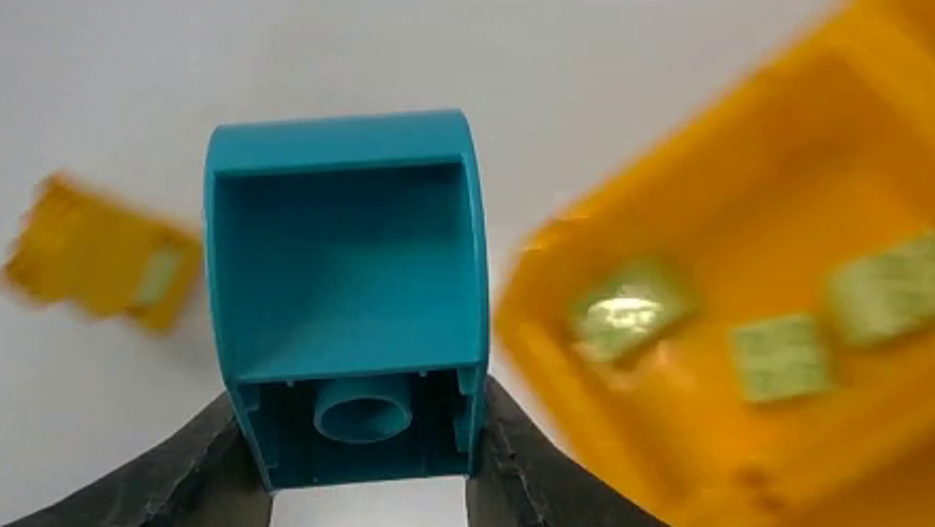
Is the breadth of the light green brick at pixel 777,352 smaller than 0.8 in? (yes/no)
no
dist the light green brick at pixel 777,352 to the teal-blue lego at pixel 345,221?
10.6 in
